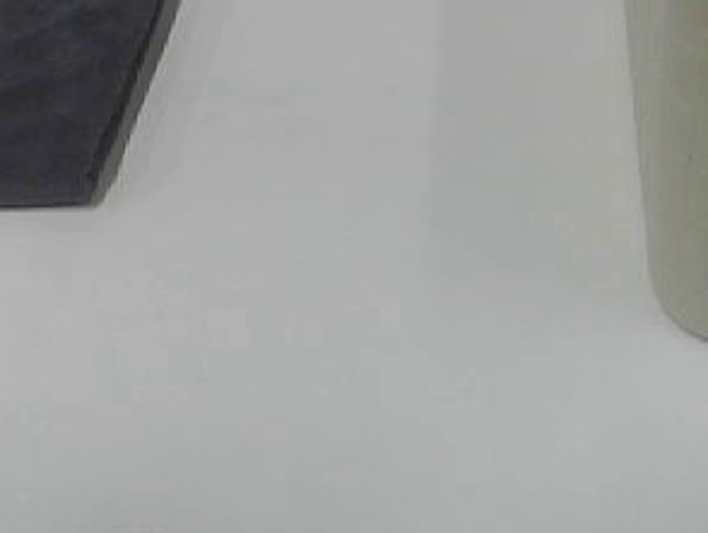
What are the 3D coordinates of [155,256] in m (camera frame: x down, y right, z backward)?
(-0.004, -0.079, -0.491)

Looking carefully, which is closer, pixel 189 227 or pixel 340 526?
pixel 340 526

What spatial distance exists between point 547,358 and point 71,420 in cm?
17.4

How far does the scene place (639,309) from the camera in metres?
0.452

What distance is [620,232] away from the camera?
1.571ft

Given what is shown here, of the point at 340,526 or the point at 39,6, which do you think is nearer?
the point at 340,526

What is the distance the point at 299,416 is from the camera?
43.2 centimetres

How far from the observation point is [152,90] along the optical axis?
1.837ft

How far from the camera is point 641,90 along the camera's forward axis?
1.561 feet

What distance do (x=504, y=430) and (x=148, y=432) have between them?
12.7 centimetres

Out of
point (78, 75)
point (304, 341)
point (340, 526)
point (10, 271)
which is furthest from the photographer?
point (78, 75)

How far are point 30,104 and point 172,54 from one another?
0.241 ft

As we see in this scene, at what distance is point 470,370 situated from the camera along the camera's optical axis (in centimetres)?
44.0

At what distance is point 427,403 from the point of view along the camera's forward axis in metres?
0.431

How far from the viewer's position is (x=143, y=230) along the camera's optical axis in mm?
501

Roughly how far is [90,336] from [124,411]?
0.129 ft

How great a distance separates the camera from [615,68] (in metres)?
0.547

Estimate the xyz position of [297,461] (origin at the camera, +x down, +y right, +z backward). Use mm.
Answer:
(68, -20, -419)

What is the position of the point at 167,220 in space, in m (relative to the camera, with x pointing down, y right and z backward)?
(-0.019, -0.076, -0.504)

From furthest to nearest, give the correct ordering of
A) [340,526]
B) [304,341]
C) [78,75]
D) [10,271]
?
[78,75] → [10,271] → [304,341] → [340,526]

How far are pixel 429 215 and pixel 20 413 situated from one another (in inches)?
6.91

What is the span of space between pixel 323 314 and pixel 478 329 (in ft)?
0.195

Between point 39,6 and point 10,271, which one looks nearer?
point 10,271
